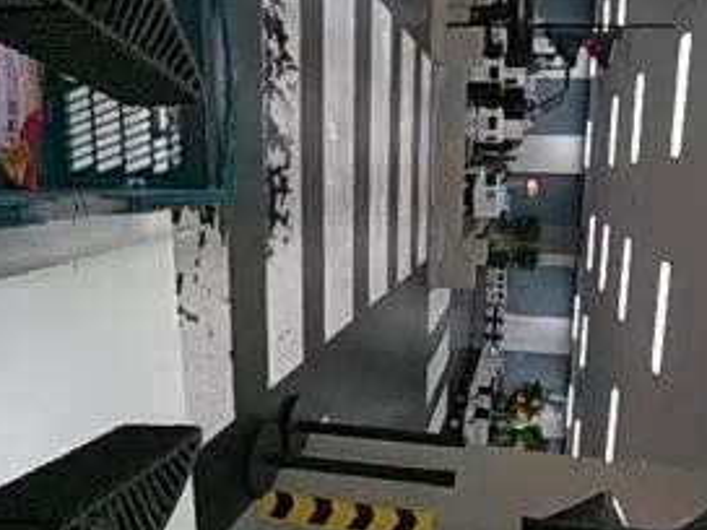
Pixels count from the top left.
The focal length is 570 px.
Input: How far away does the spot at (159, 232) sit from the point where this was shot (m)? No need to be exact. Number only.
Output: 0.6
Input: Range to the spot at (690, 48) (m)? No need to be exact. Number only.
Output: 5.3
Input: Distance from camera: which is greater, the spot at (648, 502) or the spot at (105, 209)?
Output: spot at (648, 502)
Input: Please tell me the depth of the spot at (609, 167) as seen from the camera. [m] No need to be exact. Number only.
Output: 9.9
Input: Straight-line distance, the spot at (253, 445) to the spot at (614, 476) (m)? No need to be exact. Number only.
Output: 1.8
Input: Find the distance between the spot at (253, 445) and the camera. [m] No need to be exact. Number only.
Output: 2.5
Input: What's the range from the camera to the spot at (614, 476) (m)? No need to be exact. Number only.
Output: 2.7
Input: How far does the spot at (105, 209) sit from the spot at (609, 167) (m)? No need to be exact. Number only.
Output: 10.9
